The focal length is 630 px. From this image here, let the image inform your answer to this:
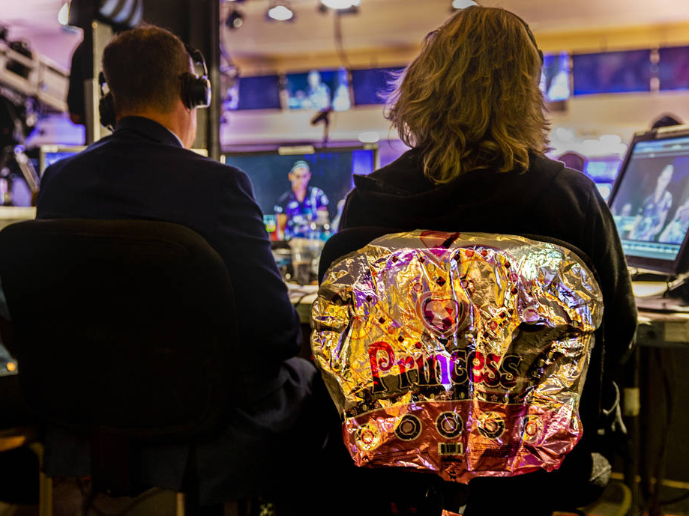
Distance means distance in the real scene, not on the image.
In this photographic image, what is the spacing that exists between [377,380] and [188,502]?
0.48 meters

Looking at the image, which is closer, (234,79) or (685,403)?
(685,403)

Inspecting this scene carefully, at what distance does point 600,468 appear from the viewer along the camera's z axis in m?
1.05

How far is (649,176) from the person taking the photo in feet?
5.35

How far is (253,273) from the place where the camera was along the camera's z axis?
1107 mm

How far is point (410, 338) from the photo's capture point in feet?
2.73

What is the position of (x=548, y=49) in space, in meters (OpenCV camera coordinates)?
(2.48, -2.54, 7.62)

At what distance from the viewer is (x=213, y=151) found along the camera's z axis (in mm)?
2382

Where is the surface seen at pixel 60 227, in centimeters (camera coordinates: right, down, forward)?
(-43, -5, 96)

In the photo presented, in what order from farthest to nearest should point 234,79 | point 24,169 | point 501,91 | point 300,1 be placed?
point 300,1
point 234,79
point 24,169
point 501,91

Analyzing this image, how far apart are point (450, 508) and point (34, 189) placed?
2.57 meters

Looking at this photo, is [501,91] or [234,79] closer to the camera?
[501,91]

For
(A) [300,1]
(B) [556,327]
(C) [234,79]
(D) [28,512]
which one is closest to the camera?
(B) [556,327]

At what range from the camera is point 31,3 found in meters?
7.17

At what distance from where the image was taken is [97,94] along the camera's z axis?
2042 mm

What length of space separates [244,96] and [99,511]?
23.5ft

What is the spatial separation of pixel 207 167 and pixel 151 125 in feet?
0.74

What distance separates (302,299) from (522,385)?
723 millimetres

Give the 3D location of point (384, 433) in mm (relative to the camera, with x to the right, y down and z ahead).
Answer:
(54, 234, 834)

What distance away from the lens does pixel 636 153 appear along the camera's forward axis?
67.6 inches

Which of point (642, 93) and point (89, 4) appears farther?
point (642, 93)

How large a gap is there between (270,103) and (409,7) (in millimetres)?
2250

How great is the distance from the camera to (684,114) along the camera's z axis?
6975 millimetres
